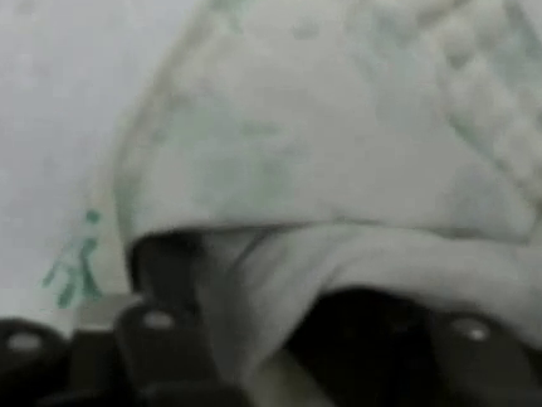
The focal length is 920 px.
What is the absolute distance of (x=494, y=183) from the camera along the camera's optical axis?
0.166 meters

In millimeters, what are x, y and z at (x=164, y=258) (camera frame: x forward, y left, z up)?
(151, 18, -9)

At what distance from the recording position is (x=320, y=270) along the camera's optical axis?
0.152m

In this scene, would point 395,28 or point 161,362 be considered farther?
point 395,28

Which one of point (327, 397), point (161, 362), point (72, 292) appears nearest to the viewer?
point (161, 362)

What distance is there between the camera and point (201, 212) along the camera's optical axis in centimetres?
15.2

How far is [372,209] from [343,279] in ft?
0.061

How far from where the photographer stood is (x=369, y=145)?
0.160 m

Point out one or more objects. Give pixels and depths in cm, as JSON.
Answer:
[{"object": "hem", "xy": [482, 33], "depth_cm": 16.8}]

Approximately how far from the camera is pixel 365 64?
0.161 metres

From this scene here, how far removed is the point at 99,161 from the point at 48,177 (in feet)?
0.034

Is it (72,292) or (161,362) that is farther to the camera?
(72,292)

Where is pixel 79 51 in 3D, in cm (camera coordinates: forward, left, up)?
(16.9, 3.6, 2.9)

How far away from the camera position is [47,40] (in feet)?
0.553

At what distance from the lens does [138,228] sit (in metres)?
0.153

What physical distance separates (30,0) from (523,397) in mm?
108

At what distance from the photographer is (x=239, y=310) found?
0.491ft
